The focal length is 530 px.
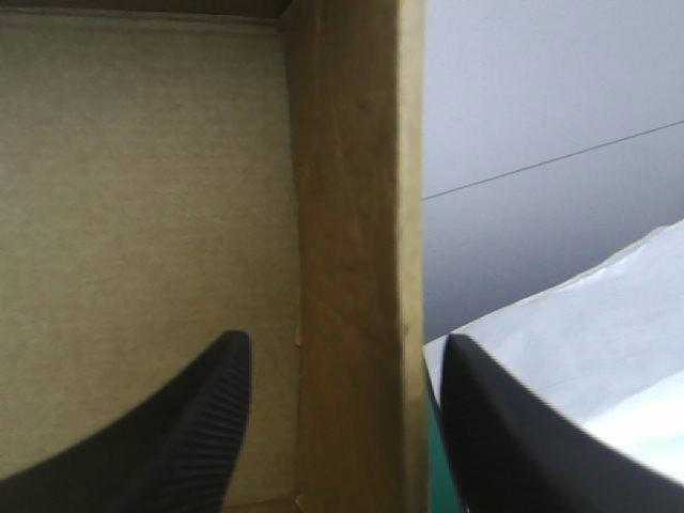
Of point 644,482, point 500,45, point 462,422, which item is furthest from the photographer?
point 500,45

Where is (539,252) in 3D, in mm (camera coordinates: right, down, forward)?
(121, 13, 323)

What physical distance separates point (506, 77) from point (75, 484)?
30.8cm

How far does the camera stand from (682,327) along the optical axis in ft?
0.99

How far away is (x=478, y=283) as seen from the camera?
31.5cm

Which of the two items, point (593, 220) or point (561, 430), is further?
point (593, 220)

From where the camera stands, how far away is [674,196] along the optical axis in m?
0.34

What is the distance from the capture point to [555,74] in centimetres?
32.2

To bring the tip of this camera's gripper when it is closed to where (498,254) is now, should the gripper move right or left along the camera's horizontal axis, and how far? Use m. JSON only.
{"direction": "right", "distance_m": 0.093}

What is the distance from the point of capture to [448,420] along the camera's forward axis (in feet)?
0.38

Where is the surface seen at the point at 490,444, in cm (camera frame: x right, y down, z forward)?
(2.5, 3.6, 9.0)

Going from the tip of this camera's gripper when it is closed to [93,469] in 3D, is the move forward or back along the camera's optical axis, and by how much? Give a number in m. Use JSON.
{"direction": "back", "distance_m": 0.055}

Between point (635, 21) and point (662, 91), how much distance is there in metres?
0.05

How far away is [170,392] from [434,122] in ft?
0.81

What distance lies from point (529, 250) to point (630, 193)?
0.08 m

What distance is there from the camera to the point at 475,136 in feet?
1.02

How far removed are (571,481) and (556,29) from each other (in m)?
0.31

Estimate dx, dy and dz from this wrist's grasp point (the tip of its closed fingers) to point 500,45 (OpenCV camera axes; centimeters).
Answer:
(9.3, -14.2, 19.1)

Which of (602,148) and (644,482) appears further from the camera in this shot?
(602,148)

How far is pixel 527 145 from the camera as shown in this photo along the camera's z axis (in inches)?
12.59

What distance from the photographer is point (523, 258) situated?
0.32 m

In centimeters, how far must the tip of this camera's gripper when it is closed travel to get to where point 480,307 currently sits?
21.1

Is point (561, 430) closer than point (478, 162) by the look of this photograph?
Yes

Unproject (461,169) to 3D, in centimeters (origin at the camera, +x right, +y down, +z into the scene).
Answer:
(7.1, -3.7, 31.2)

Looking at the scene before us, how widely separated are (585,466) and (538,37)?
300mm

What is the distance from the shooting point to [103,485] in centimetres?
6.3

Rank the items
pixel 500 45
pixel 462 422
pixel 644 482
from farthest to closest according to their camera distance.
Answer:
pixel 500 45
pixel 462 422
pixel 644 482
